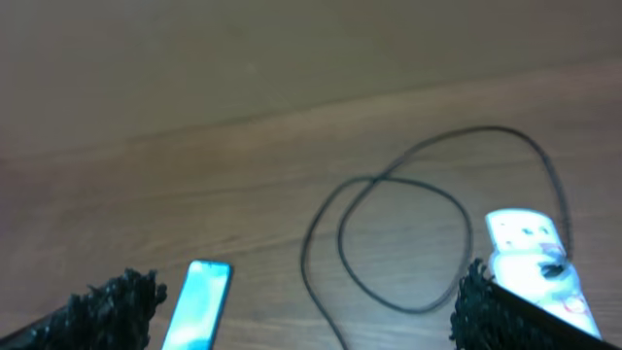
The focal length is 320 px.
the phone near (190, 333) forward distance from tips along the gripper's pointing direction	228 millimeters
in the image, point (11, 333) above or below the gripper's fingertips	below
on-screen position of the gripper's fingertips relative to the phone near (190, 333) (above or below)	above
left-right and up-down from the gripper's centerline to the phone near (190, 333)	left: 163 millimeters, down: 309 millimeters
